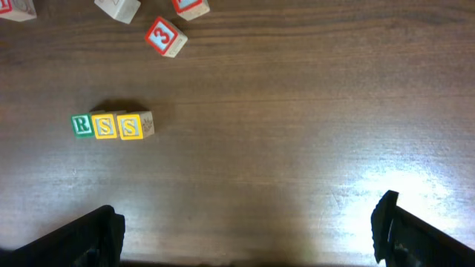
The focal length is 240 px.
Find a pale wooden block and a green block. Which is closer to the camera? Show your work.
Pale wooden block: pixel (165, 37), depth ~ 26.4 cm
Green block: pixel (82, 121), depth ~ 30.2 cm
Depths: 26.4 < 30.2
Answer: pale wooden block
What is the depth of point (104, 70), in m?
0.315
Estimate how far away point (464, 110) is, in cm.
26.1
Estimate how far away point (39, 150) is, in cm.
35.9
